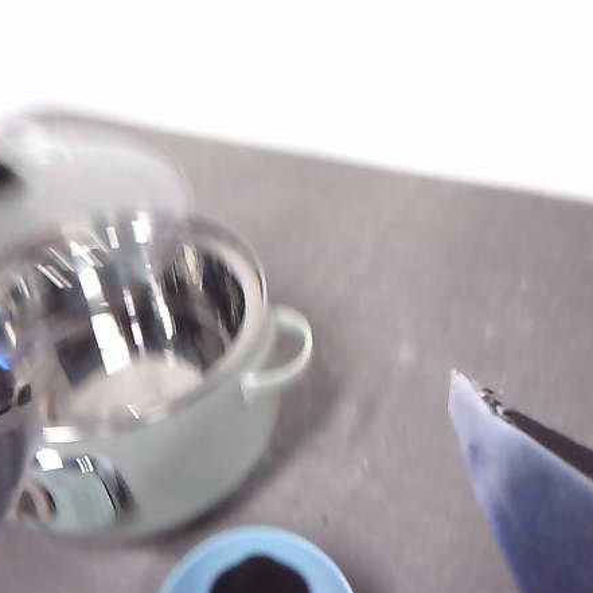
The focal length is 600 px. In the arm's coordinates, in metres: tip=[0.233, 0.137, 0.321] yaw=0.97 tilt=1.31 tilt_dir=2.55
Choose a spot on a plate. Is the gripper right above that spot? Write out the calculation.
Plate: pixel (191, 576)
Where the gripper would land: below the picture
Offset right in the picture ≈ -0.040 m
Offset up in the picture ≈ 0.101 m
Picture right, in the arm's axes = (cos(yaw), sin(yaw)) = (cos(0.97), sin(0.97)) = (0.565, 0.825)
Picture up, in the arm's axes = (-sin(yaw), cos(yaw)) = (-0.825, 0.565)
Move = offset right × picture right + offset up × picture up = -0.040 × (0.565, 0.825) + 0.101 × (-0.825, 0.565) = (-0.106, 0.024) m
Target = tip + move = (0.233, 0.137) + (-0.106, 0.024) = (0.127, 0.161) m
Distance to move = √((-0.106)² + 0.024²) = 0.109 m
Lined up (within 0.02 m)? 0.109 ≥ 0.02, so no
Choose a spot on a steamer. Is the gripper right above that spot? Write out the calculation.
Steamer: pixel (147, 367)
Where the gripper would land: below the picture
Offset right in the picture ≈ -0.098 m
Offset up in the picture ≈ 0.305 m
Picture right, in the arm's axes = (cos(yaw), sin(yaw)) = (cos(0.97), sin(0.97)) = (0.565, 0.825)
Picture up, in the arm's axes = (-sin(yaw), cos(yaw)) = (-0.825, 0.565)
Move = offset right × picture right + offset up × picture up = -0.098 × (0.565, 0.825) + 0.305 × (-0.825, 0.565) = (-0.307, 0.091) m
Target = tip + move = (0.233, 0.137) + (-0.307, 0.091) = (-0.074, 0.228) m
Distance to move = √((-0.307)² + 0.091²) = 0.320 m
Lined up (within 0.02 m)? 0.320 ≥ 0.02, so no
